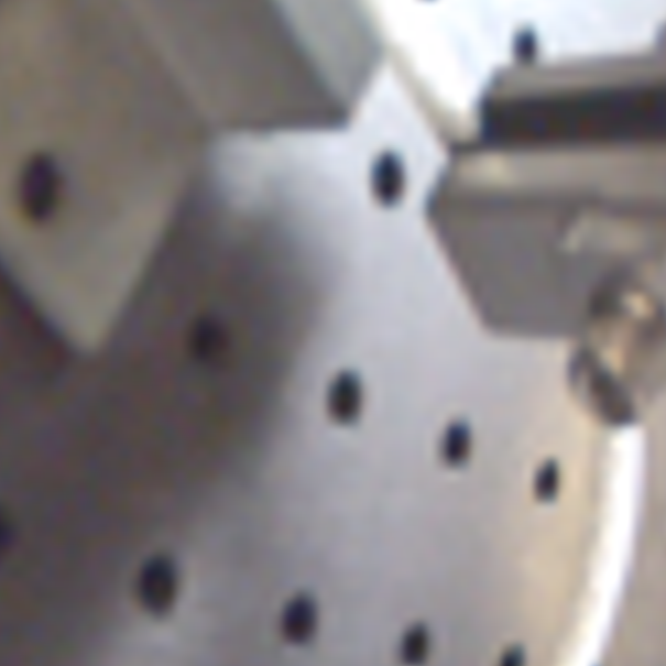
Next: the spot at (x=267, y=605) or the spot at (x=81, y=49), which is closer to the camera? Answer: spot at (x=81, y=49)
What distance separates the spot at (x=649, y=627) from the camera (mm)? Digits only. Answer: 226
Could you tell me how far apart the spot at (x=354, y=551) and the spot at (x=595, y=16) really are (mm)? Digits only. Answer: 85
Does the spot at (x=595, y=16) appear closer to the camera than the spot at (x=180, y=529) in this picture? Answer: nope
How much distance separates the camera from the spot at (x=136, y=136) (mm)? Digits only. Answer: 135
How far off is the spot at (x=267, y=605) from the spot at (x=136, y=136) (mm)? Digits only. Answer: 54
